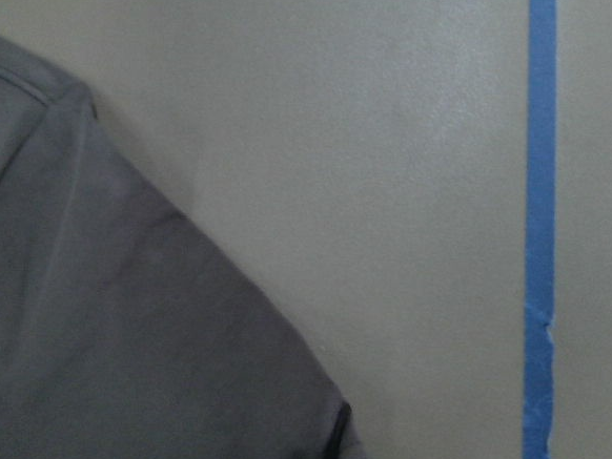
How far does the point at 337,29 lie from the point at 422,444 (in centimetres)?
16.6

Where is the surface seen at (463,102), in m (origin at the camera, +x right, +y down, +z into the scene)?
(0.062, -0.050, 0.194)

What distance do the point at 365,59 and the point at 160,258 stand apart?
0.116 m

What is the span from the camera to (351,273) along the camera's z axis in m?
0.187

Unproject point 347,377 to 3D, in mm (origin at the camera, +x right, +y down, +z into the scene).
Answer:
(15, 55, 181)

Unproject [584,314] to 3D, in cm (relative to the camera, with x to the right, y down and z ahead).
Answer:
(10.2, 3.1, 17.8)

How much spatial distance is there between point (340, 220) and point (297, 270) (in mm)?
26

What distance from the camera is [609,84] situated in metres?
0.190

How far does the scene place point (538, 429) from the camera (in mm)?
174

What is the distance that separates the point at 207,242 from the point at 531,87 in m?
0.142

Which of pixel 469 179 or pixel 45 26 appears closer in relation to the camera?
pixel 469 179

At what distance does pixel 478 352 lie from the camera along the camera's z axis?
0.588 ft

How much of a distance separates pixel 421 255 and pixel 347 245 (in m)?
0.028

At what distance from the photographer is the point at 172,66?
20.6 cm

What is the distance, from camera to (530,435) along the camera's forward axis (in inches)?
6.86

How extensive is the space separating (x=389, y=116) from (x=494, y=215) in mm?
56

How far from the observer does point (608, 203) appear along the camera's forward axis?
0.183m

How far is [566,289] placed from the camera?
180mm

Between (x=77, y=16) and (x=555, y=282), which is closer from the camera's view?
(x=555, y=282)

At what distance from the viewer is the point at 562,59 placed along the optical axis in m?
0.193

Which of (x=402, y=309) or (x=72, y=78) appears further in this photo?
(x=72, y=78)
